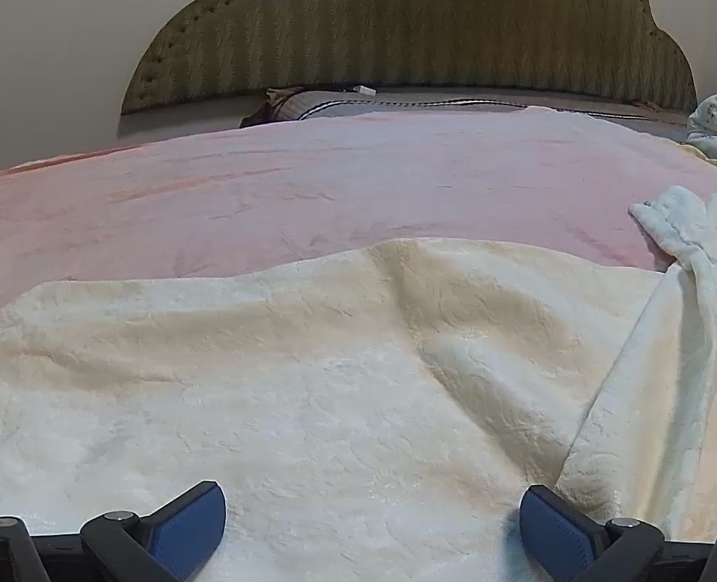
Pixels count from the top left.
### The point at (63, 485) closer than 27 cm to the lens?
Yes.

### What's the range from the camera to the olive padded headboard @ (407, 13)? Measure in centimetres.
132.0 cm.

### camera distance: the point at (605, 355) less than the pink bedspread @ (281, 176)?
Yes.

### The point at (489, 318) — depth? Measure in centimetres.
21.0 cm.

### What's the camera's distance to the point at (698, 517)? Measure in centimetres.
13.0 cm.

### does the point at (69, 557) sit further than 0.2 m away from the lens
No.

